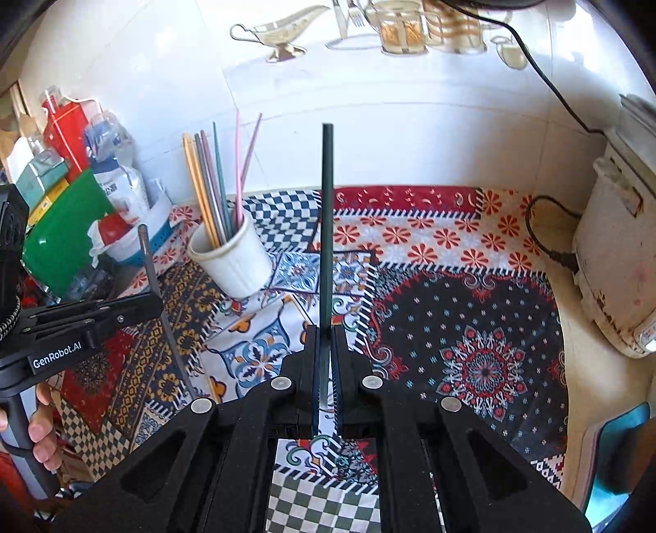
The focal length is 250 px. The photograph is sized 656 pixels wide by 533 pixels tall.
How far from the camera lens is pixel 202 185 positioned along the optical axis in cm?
30.1

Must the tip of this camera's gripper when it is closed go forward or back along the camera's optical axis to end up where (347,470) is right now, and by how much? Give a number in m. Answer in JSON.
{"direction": "forward", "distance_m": 0.049}

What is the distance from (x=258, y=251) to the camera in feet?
1.030

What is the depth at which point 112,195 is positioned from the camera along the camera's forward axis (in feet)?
1.077

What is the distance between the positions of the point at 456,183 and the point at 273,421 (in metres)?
0.370

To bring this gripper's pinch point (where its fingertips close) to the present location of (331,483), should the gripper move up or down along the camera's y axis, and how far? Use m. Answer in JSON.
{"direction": "down", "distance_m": 0.160}

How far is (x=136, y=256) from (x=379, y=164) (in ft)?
1.535

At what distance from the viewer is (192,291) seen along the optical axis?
368 millimetres

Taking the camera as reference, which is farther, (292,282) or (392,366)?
(292,282)

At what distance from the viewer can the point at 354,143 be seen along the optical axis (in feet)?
1.042

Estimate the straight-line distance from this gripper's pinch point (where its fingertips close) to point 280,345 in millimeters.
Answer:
166

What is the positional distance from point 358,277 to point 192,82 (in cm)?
38.7

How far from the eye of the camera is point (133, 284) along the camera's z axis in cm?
37.5

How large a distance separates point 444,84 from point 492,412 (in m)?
0.362

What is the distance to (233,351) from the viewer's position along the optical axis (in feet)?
0.935

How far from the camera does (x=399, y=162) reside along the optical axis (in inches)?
12.64

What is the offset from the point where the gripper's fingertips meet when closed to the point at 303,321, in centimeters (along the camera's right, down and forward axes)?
(-2.1, 2.3, 16.5)

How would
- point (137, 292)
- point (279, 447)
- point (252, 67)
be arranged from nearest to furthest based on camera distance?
1. point (279, 447)
2. point (252, 67)
3. point (137, 292)

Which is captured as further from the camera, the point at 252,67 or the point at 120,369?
the point at 120,369

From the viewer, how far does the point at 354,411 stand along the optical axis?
2.78 inches

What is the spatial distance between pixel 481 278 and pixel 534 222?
0.519 ft

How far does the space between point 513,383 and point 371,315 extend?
0.180 meters

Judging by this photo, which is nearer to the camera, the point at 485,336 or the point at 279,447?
the point at 279,447

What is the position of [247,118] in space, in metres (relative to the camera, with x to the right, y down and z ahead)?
(-0.109, -0.227, 0.317)

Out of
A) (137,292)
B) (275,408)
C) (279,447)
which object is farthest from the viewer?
(137,292)

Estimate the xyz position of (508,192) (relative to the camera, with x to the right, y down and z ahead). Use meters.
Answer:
(0.278, -0.116, 0.285)

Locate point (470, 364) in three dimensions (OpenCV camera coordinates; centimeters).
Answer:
(15.4, 9.6, 21.4)
